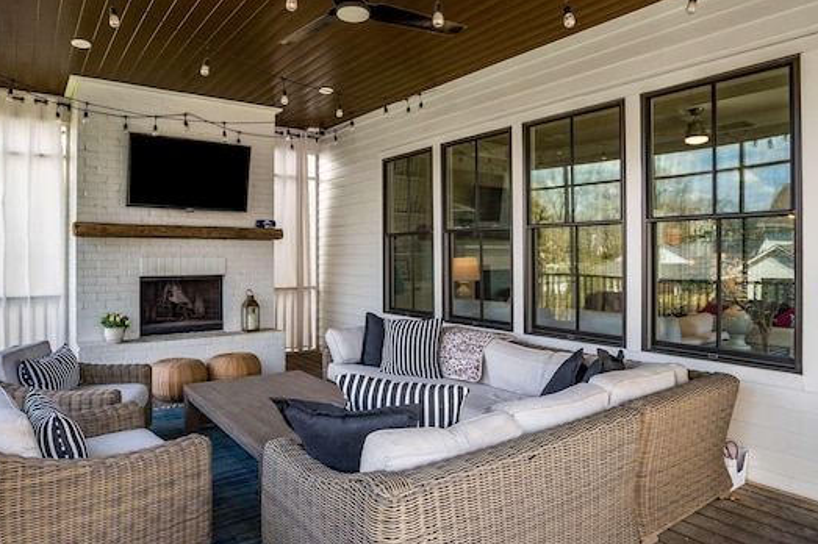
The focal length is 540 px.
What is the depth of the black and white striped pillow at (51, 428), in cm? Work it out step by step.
Edge pixels: (38, 390), (66, 459)
True size ≈ 32.3 cm
Size in the image = √((66 − 38)² + (459 − 390)²) = 74 px
Distance from the camera = focal length × true size / size in the image = 540 × 32.3 / 74 = 235.7 cm
